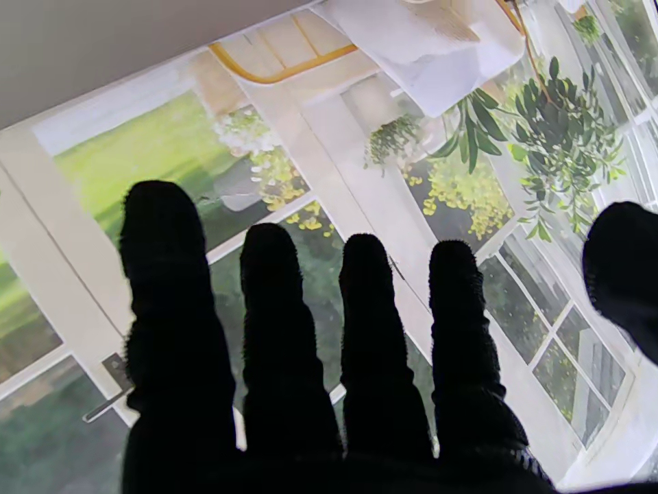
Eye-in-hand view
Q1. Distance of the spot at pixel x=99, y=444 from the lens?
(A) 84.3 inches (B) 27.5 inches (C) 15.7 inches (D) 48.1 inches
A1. C

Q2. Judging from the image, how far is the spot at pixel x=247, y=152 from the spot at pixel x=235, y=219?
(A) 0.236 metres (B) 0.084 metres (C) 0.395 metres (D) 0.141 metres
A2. B

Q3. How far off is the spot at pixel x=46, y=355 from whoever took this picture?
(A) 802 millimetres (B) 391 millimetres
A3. B

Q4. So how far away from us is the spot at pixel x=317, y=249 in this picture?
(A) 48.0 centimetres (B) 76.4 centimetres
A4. A

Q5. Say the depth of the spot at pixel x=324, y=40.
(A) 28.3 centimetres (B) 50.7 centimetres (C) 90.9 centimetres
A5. B

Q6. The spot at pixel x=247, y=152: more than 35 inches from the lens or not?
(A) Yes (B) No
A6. B

